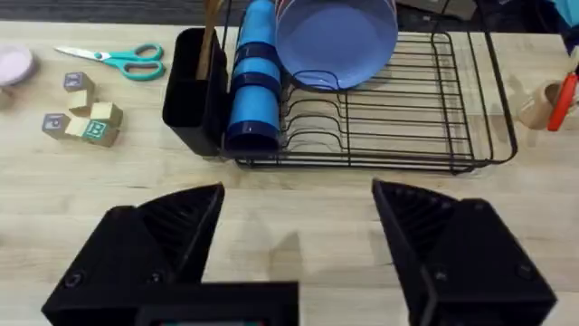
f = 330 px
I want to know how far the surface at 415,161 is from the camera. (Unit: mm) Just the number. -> 521
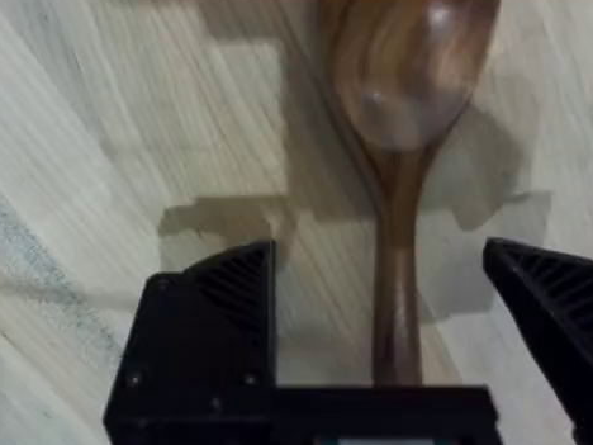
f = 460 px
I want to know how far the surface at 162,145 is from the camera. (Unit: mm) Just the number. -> 189
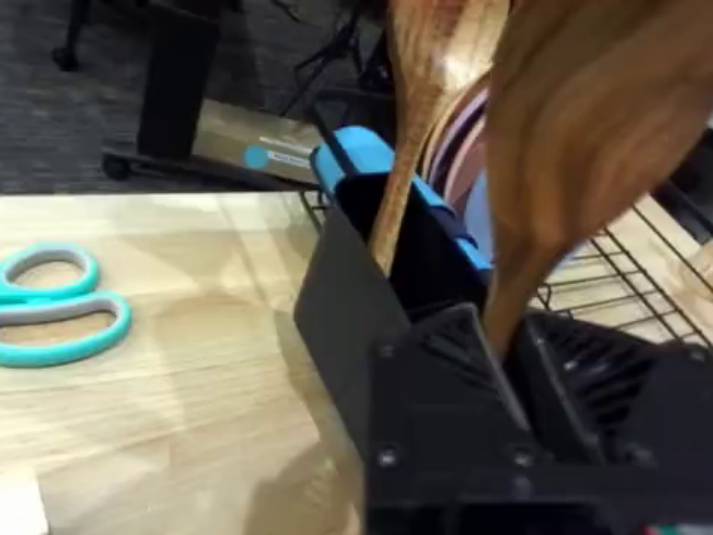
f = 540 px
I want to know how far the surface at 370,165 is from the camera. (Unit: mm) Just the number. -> 376
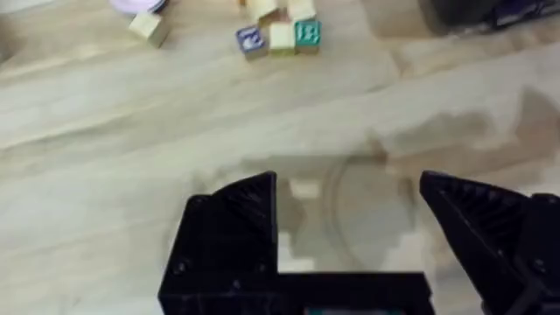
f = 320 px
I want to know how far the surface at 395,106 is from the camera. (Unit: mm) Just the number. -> 399
